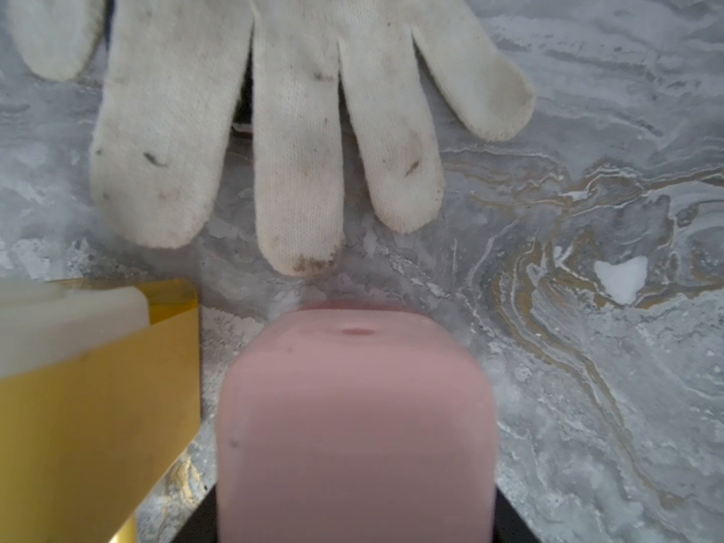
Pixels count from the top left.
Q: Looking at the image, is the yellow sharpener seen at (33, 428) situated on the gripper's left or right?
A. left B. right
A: A
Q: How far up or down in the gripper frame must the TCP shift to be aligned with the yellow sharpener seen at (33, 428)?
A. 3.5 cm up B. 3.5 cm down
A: A
